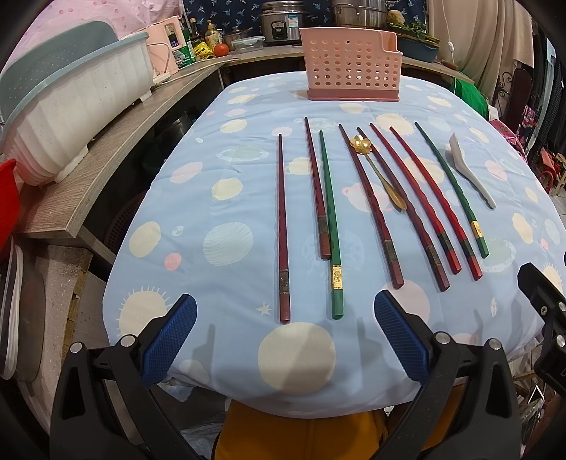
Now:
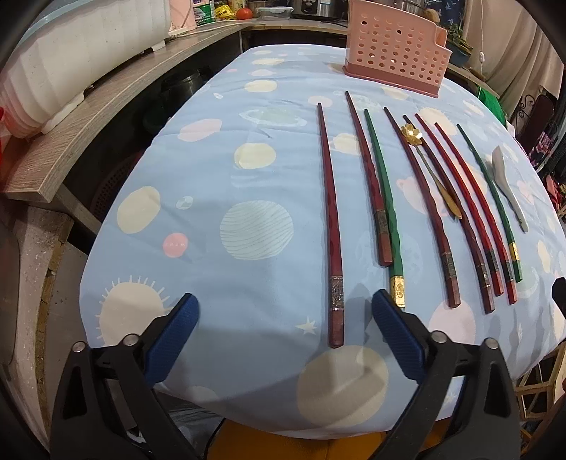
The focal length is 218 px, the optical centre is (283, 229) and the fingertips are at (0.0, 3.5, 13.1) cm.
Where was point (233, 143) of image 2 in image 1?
[210, 181]
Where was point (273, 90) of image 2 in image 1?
[243, 128]
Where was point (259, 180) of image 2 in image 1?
[230, 207]
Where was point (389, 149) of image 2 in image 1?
[338, 163]
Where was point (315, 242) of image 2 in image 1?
[270, 248]
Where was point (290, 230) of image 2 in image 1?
[251, 240]
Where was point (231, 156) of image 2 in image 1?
[209, 192]
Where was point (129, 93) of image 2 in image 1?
[127, 146]
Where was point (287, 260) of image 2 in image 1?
[248, 262]
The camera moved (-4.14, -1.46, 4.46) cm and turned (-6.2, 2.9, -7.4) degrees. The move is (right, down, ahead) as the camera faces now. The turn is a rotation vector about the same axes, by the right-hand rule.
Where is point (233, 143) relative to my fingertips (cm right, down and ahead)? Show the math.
Match in image 1: (210, 181)
Lens distortion: small
Without the rotation = (210, 181) rotated by (6.2, -2.9, 7.4) degrees = (204, 144)
Parallax in x = 204 − 233 = -29 px
Pixels from centre = 204 − 283 = -79 px
Depth = (focal length × move right − pixels from centre × move ahead) / parallax = (218 × (-4.14) − (-79) × 4.46) / (-29) = (-902.52 − (-352.34)) / (-29) = -550.18 / (-29) = 19.0 cm
Right of the camera ≈ -4.7 cm
Down from the camera ≈ -8.1 cm
Offset = (right, down, depth) − fingertips = (-4.7, -8.1, 19.0) − (0.0, 3.5, 13.1) = (-4.7, -11.6, 5.9) cm
Between the fingers? no
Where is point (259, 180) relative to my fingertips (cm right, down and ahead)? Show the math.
Match in image 1: (230, 207)
Lens distortion: small
Without the rotation = (230, 207) rotated by (6.2, -2.9, 7.4) degrees = (222, 175)
Parallax in x = 222 − 259 = -37 px
Pixels from centre = 222 − 283 = -61 px
Depth = (focal length × move right − pixels from centre × move ahead) / parallax = (218 × (-4.14) − (-61) × 4.46) / (-37) = (-902.52 − (-272.06)) / (-37) = -630.46 / (-37) = 17.0 cm
Right of the camera = (x − centre x) × depth / focal length = (259 − 283) × 17.0 / 218 = -1.9 cm
Down from the camera = (y − centre y) × depth / focal length = (180 − 229) × 17.0 / 218 = -3.8 cm
Offset = (right, down, depth) − fingertips = (-1.9, -3.8, 17.0) − (0.0, 3.5, 13.1) = (-1.9, -7.3, 3.9) cm
Between the fingers? no
